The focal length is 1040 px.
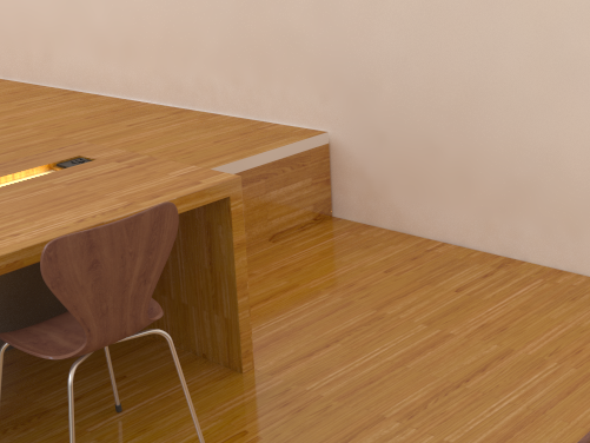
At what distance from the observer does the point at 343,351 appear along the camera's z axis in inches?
128

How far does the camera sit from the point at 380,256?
4.02 meters

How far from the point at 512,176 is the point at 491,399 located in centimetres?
116

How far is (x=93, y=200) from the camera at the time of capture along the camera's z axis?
2812 mm

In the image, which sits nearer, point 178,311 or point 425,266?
point 178,311

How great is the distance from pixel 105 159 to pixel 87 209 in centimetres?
51

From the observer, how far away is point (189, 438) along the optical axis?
9.14 ft

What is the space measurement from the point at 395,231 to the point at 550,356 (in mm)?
1241

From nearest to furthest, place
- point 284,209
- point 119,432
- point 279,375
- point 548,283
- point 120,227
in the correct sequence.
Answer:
point 120,227 < point 119,432 < point 279,375 < point 548,283 < point 284,209

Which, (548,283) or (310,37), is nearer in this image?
(548,283)

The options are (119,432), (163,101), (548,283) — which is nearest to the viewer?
(119,432)

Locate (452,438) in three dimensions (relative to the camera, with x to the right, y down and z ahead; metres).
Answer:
(0.41, 0.56, 2.73)

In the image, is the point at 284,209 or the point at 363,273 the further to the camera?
the point at 284,209

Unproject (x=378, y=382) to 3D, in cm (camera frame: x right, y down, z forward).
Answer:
(24, 46, 304)

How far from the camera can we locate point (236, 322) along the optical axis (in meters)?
3.09

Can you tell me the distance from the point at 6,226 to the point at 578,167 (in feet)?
6.56

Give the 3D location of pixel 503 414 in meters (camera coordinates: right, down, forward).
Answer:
(0.56, 0.52, 2.84)

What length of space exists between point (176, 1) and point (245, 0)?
1.53ft

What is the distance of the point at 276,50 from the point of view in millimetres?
4486

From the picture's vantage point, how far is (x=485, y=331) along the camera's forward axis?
10.9 ft

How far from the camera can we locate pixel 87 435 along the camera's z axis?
2826mm

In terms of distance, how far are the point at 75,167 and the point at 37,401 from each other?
700 mm

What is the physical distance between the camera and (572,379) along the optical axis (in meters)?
3.00
